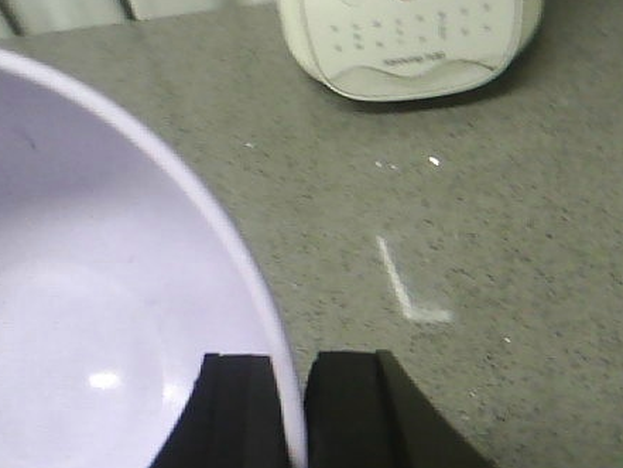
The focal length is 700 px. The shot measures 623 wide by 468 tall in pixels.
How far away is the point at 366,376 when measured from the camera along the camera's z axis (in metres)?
0.106

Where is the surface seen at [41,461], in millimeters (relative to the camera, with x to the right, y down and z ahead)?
(-63, 53, 164)

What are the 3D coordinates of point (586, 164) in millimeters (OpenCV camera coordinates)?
(190, -48, 487)

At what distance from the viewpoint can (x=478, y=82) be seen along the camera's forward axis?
517mm

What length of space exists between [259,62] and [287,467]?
580 mm

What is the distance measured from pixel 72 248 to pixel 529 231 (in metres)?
0.363

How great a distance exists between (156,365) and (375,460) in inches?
3.35

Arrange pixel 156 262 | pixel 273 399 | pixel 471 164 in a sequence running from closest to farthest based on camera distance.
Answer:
pixel 273 399 → pixel 156 262 → pixel 471 164

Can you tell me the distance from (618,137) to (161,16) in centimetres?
45.5

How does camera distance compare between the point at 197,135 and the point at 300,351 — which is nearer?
the point at 300,351

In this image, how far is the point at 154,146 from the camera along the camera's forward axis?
0.115m

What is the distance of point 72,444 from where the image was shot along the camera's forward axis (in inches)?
6.45

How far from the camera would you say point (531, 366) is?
40.4cm

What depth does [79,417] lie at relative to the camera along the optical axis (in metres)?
0.164

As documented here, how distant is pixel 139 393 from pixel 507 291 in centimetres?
31.9

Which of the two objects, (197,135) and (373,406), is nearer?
(373,406)

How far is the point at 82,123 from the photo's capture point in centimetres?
12.8

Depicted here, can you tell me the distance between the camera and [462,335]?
42.5 cm

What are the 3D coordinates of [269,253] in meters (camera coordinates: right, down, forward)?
(-0.030, 0.014, 0.493)

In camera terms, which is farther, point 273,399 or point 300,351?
point 300,351

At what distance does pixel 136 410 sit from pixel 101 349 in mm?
16

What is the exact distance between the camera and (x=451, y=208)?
19.12 inches

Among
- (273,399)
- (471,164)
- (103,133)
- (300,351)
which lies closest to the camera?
(273,399)
